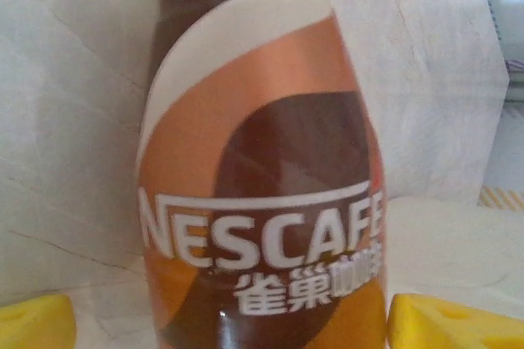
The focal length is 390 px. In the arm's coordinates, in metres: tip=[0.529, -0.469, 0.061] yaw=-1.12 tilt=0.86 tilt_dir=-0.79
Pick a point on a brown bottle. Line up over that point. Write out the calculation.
Brown bottle: pixel (260, 165)
Where the gripper would land: (230, 314)
Error right in the picture ≈ -0.009 m (measured in the arm's xy plane; from this camera angle, the point appears right of the landing spot)
Error up in the picture ≈ 0.040 m
Picture right, in the arm's axes = (cos(yaw), sin(yaw)) = (cos(-1.12), sin(-1.12)) = (0.436, -0.900)
Picture up, in the arm's axes = (-sin(yaw), cos(yaw)) = (0.900, 0.436)
Move = error right × picture right + error up × picture up = -0.009 × (0.436, -0.900) + 0.040 × (0.900, 0.436) = (0.032, 0.026) m
Target = tip + move = (0.529, -0.469) + (0.032, 0.026) = (0.561, -0.443) m
Length of the move = √(0.032² + 0.026²) = 0.041 m
Lined up before the move (within 0.02 m)? 0.041 ≥ 0.02, so no
